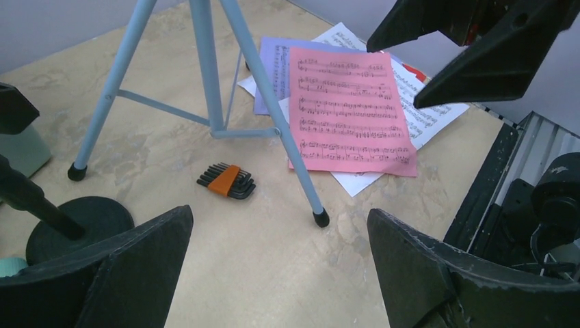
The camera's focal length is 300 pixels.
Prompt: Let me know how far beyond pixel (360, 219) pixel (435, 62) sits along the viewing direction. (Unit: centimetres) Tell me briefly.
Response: Around 20.4 cm deeper.

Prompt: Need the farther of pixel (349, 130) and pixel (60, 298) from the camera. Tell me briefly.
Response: Pixel (349, 130) is deeper.

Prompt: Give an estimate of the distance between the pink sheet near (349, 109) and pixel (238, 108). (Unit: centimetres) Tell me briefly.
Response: The distance is about 19.7 cm.

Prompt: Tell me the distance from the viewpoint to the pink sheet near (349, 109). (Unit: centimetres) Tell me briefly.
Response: Somewhere near 53.2 cm.

